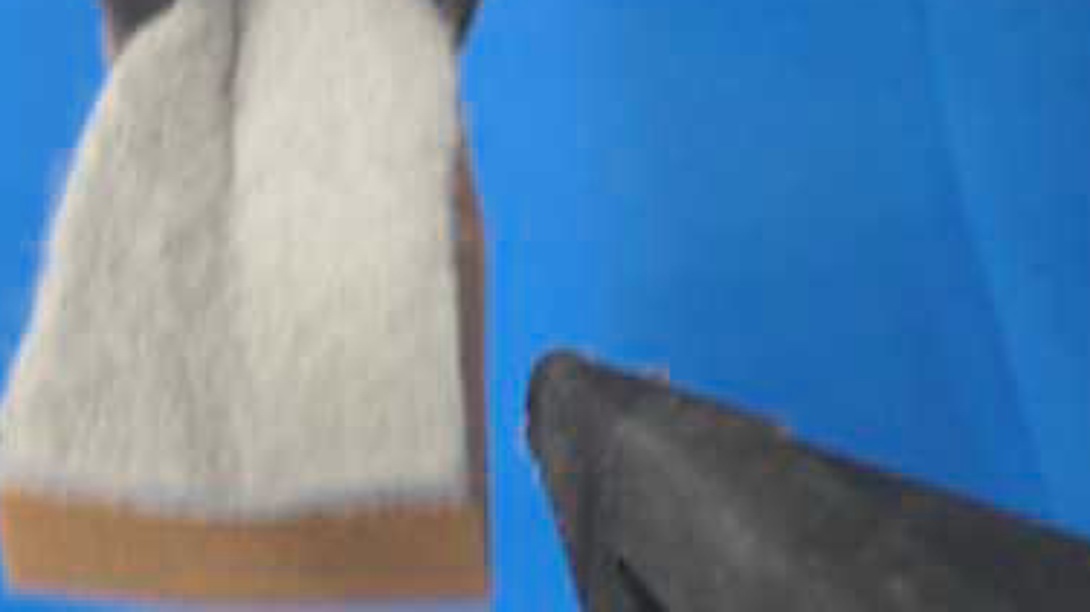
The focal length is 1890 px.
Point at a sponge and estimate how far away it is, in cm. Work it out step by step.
Position in the image: (256, 320)
Edge pixels: (50, 227), (462, 213)
Size in pixels = √((462 - 50)² + (227 - 213)²) = 412 px
Actual size ≈ 5.0 cm
Distance = focal length · actual size / size in pixels = 1890 · 5.0 / 412 = 22.9 cm
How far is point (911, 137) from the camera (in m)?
0.448
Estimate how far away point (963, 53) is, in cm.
46.4
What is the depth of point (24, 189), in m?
0.428
